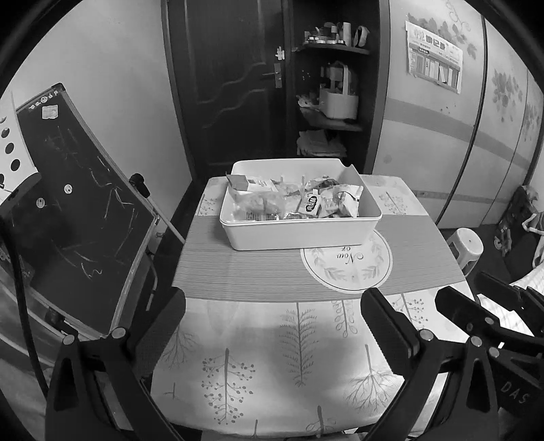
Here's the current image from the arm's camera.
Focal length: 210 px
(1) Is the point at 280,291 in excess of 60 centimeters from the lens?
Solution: No.
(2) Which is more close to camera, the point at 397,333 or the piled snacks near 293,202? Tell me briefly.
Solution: Looks like the point at 397,333.
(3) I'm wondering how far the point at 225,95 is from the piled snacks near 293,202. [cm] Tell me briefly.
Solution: Looks like 129.7 centimeters.
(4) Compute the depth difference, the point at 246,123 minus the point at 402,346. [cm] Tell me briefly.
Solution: Something like 139.3 centimeters.
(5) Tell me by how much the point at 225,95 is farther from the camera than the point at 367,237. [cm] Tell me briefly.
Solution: Around 87.6 centimeters deeper.
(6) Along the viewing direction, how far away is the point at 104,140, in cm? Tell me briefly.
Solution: Somewhere near 67.5 centimeters.
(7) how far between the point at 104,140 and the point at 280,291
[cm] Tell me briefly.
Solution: roughly 100.2 centimeters
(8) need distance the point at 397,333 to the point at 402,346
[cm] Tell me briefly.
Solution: Straight line: 0.7 centimeters.
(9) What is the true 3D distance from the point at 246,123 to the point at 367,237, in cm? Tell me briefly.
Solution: It's about 139.2 centimeters.
